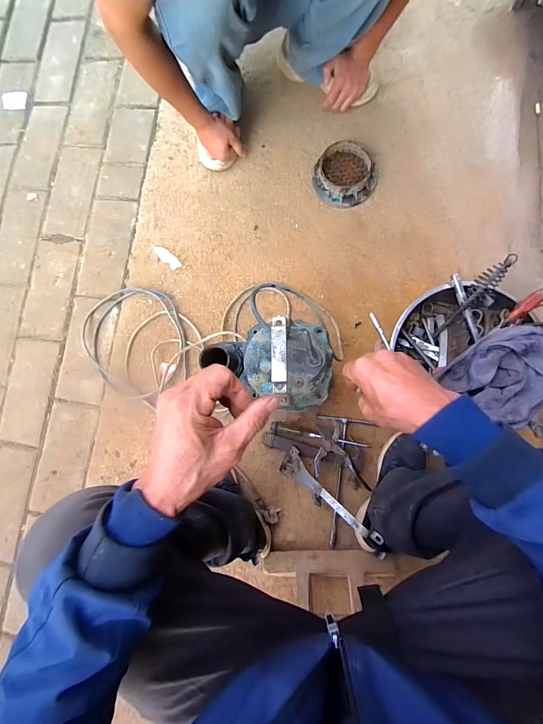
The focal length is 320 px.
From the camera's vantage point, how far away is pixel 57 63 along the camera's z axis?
112.9cm

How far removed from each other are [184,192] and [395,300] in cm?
70.8

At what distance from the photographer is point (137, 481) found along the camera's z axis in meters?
0.308

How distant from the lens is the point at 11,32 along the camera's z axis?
45.36 inches

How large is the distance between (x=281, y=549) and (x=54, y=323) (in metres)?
0.966

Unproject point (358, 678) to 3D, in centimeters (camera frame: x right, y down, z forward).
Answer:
(6.4, 23.4, 23.7)

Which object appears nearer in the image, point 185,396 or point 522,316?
point 185,396

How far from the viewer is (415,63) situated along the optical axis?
95.6 centimetres

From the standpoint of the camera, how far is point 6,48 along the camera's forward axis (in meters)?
1.154

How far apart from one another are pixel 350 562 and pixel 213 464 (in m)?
0.675

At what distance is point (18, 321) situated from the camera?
106.5 centimetres

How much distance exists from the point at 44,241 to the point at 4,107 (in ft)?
1.785

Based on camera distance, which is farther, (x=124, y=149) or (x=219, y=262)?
(x=124, y=149)

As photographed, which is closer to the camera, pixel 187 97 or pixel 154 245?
pixel 187 97

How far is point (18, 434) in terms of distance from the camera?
101.2 centimetres

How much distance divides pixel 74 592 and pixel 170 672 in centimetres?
21.0

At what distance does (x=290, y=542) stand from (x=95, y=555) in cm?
65.7

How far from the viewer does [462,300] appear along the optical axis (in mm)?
674

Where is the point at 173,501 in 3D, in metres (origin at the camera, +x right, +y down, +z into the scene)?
(-0.083, 0.119, 0.274)

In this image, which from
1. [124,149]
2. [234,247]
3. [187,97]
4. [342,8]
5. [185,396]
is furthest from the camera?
[124,149]

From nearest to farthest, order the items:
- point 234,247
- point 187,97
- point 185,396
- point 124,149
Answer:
point 185,396 → point 187,97 → point 234,247 → point 124,149

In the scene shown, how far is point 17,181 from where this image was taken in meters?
1.102

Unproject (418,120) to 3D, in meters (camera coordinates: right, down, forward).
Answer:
(0.427, -0.700, 0.928)
